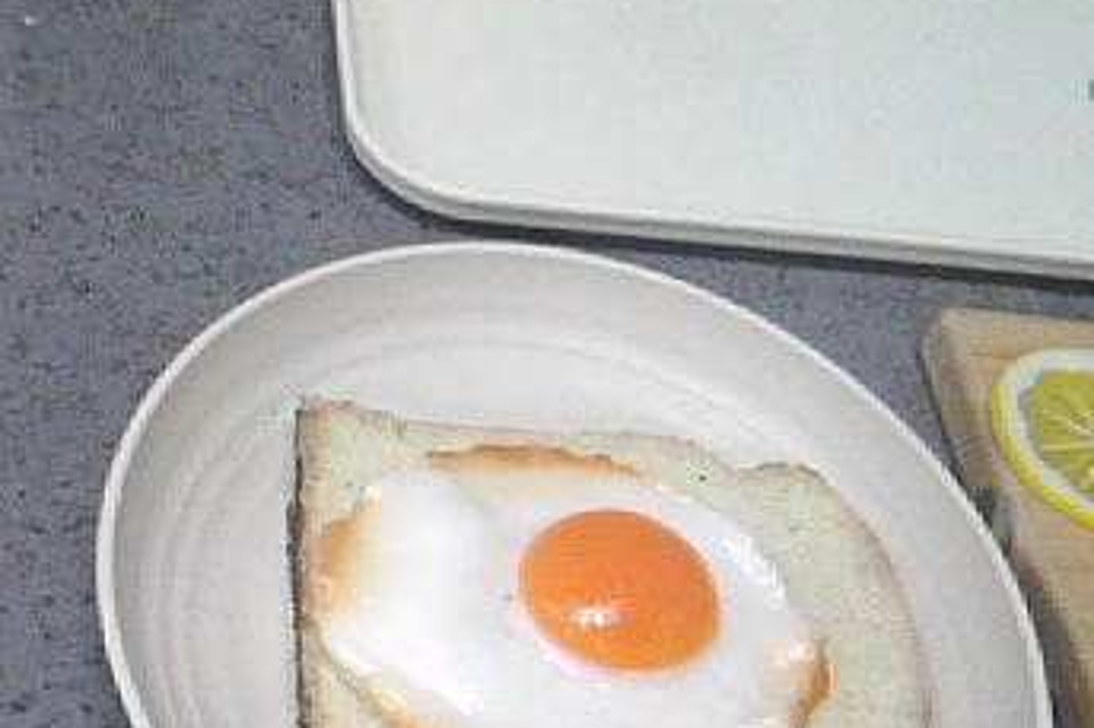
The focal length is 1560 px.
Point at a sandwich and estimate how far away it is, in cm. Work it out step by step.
Position in the image: (589, 624)
Endpoints: (297, 623), (927, 688)
Span in the image = sqrt((927 - 297)^2 + (688 - 623)^2) = 633 px
Real span ≈ 13.5 cm
Distance = focal length * real span / span in the image = 1560 * 13.5 / 633 = 33.3 cm
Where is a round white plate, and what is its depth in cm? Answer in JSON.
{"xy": [208, 513], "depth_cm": 33.4}
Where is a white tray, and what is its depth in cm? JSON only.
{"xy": [796, 68], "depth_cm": 49.2}
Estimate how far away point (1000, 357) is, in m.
0.403
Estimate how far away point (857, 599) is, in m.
0.341
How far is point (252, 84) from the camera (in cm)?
43.0
